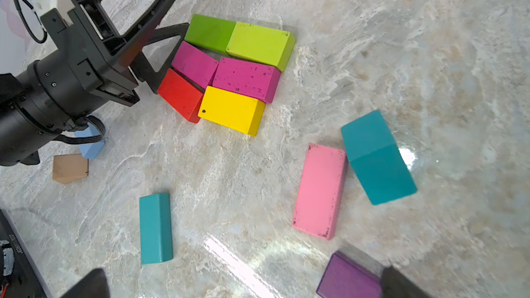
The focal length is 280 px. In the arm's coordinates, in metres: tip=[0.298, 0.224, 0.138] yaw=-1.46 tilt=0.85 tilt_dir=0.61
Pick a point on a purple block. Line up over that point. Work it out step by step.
Purple block: at (195, 65)
Spot straight below the gripper: (332, 241)
Gap right in the image ≈ -0.123 m
Gap up in the image ≈ 0.152 m
Image right, in the arm's axes = (cos(yaw), sin(yaw)) = (cos(-1.46), sin(-1.46)) = (0.111, -0.994)
Image up, in the arm's axes = (-sin(yaw), cos(yaw)) = (0.994, 0.111)
Move = gap right × image right + gap up × image up = -0.123 × (0.111, -0.994) + 0.152 × (0.994, 0.111) = (0.137, 0.139) m
Target = tip + move = (0.298, 0.224) + (0.137, 0.139) = (0.435, 0.363) m
Length of the move = √(0.137² + 0.139²) = 0.195 m
Lined up already (within 0.02 m)? 0.195 ≥ 0.02, so no
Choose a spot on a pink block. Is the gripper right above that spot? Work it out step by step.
Pink block: at (324, 161)
Spot straight below the gripper: (332, 241)
Gap right in the image ≈ 0.001 m
Gap up in the image ≈ 0.052 m
Image right, in the arm's axes = (cos(yaw), sin(yaw)) = (cos(-1.46), sin(-1.46)) = (0.111, -0.994)
Image up, in the arm's axes = (-sin(yaw), cos(yaw)) = (0.994, 0.111)
Move = gap right × image right + gap up × image up = 0.001 × (0.111, -0.994) + 0.052 × (0.994, 0.111) = (0.052, 0.005) m
Target = tip + move = (0.298, 0.224) + (0.052, 0.005) = (0.350, 0.229) m
Length of the move = √(0.052² + 0.005²) = 0.052 m
Lined up (within 0.02 m)? 0.052 ≥ 0.02, so no
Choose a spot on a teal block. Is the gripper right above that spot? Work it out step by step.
Teal block: at (154, 204)
Spot straight below the gripper: (332, 241)
Gap right in the image ≈ -0.169 m
Gap up in the image ≈ 0.024 m
Image right, in the arm's axes = (cos(yaw), sin(yaw)) = (cos(-1.46), sin(-1.46)) = (0.111, -0.994)
Image up, in the arm's axes = (-sin(yaw), cos(yaw)) = (0.994, 0.111)
Move = gap right × image right + gap up × image up = -0.169 × (0.111, -0.994) + 0.024 × (0.994, 0.111) = (0.005, 0.171) m
Target = tip + move = (0.298, 0.224) + (0.005, 0.171) = (0.303, 0.395) m
Length of the move = √(0.005² + 0.171²) = 0.171 m
Lined up (within 0.02 m)? 0.171 ≥ 0.02, so no
